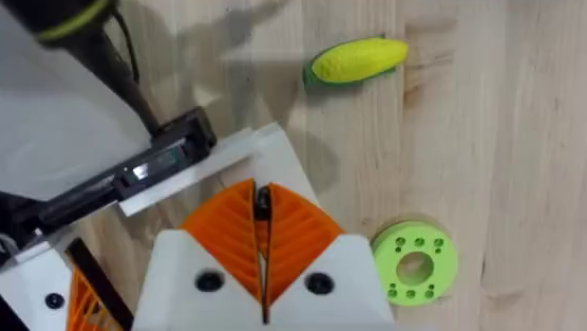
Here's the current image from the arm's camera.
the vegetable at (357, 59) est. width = 3.7 cm
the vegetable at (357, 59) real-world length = 9.1 cm
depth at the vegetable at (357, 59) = 33.5 cm
